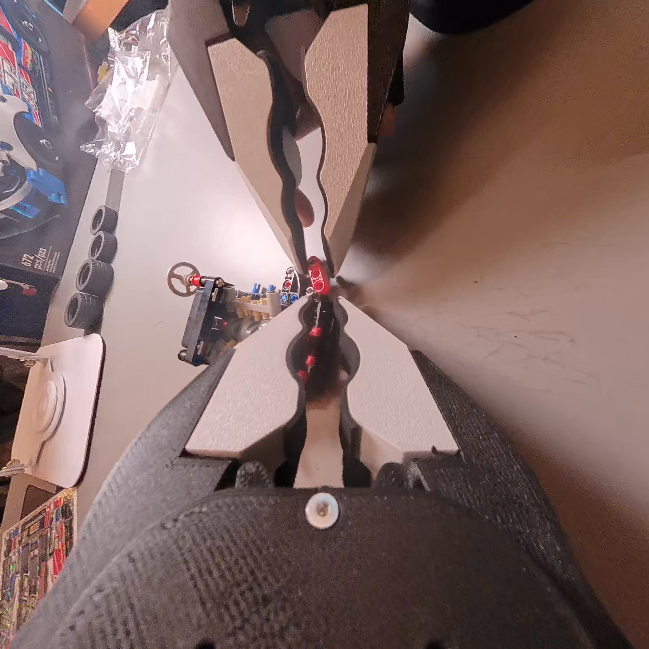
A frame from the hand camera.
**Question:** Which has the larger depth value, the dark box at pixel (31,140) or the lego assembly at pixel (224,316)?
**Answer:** the dark box

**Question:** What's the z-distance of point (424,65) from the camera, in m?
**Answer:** 0.176 m

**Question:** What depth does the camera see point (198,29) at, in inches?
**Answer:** 4.3 in

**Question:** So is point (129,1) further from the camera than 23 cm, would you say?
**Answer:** yes

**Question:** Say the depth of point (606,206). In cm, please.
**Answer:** 11.7 cm

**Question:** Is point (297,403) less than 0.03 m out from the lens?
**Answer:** no

